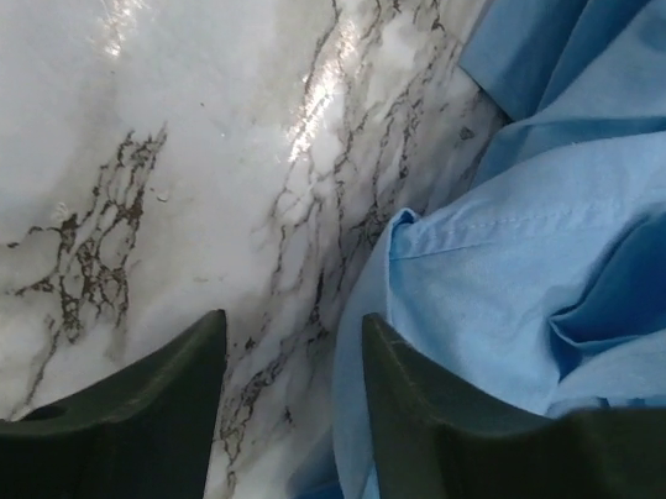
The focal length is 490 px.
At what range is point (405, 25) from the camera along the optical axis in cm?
17.3

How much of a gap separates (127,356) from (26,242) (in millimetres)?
46

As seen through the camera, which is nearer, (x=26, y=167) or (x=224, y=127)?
(x=26, y=167)

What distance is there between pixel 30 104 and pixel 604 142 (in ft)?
0.562

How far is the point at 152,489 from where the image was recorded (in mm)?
79

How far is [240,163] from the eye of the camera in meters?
0.156

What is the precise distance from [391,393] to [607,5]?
0.558 feet

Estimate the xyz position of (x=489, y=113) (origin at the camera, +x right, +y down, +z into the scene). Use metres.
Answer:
(0.063, -0.055, 0.199)

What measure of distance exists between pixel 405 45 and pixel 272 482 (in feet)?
0.572

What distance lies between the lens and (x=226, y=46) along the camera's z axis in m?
0.146

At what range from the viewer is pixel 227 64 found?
0.484ft

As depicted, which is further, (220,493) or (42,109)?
(220,493)

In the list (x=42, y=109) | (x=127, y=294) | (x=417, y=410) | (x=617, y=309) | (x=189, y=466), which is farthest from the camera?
(x=617, y=309)

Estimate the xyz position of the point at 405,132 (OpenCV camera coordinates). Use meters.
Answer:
(0.027, -0.043, 0.183)

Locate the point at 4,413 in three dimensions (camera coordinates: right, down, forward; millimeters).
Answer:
(-99, 49, 139)

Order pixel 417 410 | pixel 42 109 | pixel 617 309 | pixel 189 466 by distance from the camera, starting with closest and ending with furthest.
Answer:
pixel 417 410 < pixel 189 466 < pixel 42 109 < pixel 617 309

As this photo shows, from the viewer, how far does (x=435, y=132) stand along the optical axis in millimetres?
189

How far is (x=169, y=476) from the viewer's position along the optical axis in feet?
0.289

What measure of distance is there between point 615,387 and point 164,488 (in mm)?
160

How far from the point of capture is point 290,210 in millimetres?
168

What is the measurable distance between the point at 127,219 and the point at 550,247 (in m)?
0.132

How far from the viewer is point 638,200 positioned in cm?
16.0
